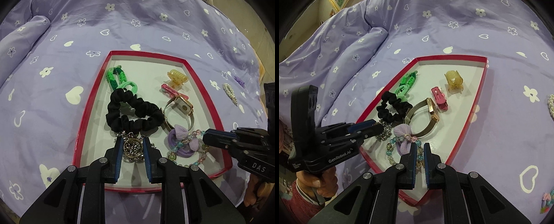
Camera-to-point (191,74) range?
Point (191,74) sits about 224 mm away.
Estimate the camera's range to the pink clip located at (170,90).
The depth is 189 mm.
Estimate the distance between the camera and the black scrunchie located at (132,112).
About 163 mm.
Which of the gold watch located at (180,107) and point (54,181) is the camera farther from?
the gold watch located at (180,107)
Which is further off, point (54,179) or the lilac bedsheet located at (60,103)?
I think the lilac bedsheet located at (60,103).
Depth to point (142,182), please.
Estimated at 108 mm.
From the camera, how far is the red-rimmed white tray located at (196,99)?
198 mm from the camera.
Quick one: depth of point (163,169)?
69 mm or so.
